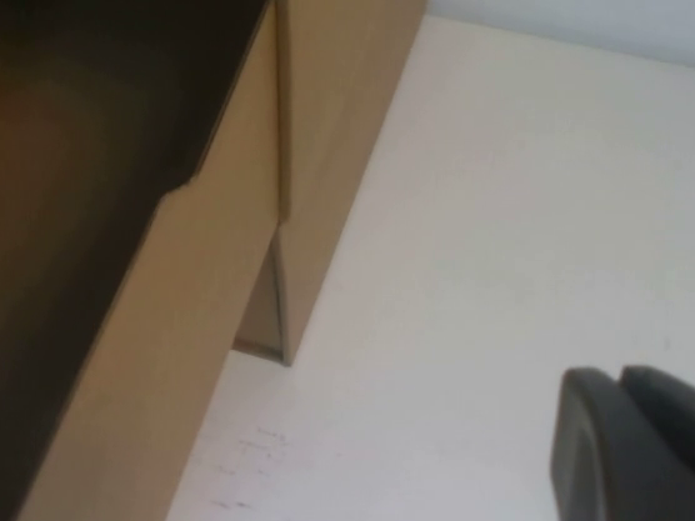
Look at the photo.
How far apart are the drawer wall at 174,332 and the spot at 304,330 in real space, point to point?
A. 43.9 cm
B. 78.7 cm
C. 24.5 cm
C.

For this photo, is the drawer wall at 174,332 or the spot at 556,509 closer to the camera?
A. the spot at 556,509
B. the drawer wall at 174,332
B.

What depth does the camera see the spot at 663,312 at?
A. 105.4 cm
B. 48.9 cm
B.

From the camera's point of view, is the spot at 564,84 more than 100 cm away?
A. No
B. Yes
A.

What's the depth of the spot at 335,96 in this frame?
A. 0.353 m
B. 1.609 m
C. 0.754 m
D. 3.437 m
A.

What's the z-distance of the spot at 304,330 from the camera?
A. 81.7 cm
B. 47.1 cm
B.

